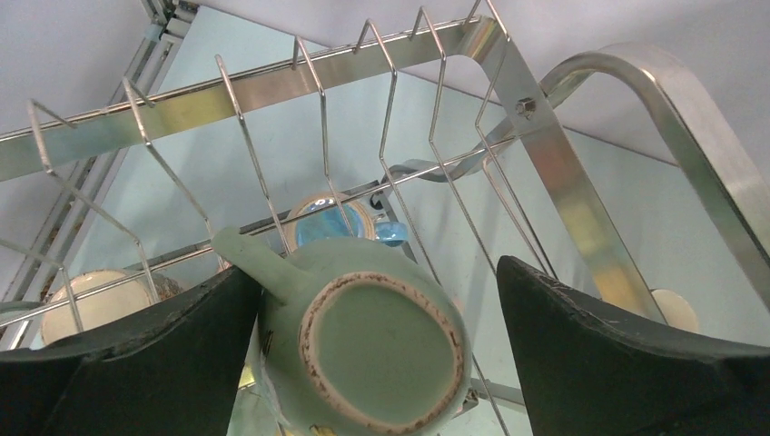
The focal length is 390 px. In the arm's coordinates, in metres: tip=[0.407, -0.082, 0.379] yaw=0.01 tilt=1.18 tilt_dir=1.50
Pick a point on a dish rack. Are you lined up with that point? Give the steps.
Dish rack: pixel (63, 141)
Going straight down, the gripper lands at: (382, 265)
Error right in the picture ≈ -0.124 m
Error up in the picture ≈ 0.046 m
Picture right, in the arm's axes = (cos(yaw), sin(yaw)) = (cos(0.01), sin(0.01)) = (1.000, 0.010)
Picture up, in the arm's axes = (-sin(yaw), cos(yaw)) = (-0.010, 1.000)
Move = error right * picture right + error up * picture up = -0.124 * (1.000, 0.010) + 0.046 * (-0.010, 1.000) = (-0.124, 0.045) m
New position = tip + move = (0.407, -0.082) + (-0.124, 0.045) = (0.283, -0.037) m
Length of the move = sqrt((-0.124)^2 + 0.045^2) = 0.132 m
Lined up (within 0.02 m)? 0.132 >= 0.02, so no
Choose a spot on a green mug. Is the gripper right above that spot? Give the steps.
Green mug: pixel (360, 363)
Going straight down, the gripper lands at: (382, 265)
Error right in the picture ≈ -0.012 m
Error up in the picture ≈ -0.034 m
Picture right, in the arm's axes = (cos(yaw), sin(yaw)) = (cos(0.01), sin(0.01)) = (1.000, 0.010)
Picture up, in the arm's axes = (-sin(yaw), cos(yaw)) = (-0.010, 1.000)
Move = error right * picture right + error up * picture up = -0.012 * (1.000, 0.010) + (-0.034) * (-0.010, 1.000) = (-0.012, -0.034) m
New position = tip + move = (0.407, -0.082) + (-0.012, -0.034) = (0.395, -0.116) m
Length of the move = sqrt((-0.012)^2 + (-0.034)^2) = 0.036 m
Lined up (within 0.02 m)? 0.036 >= 0.02, so no
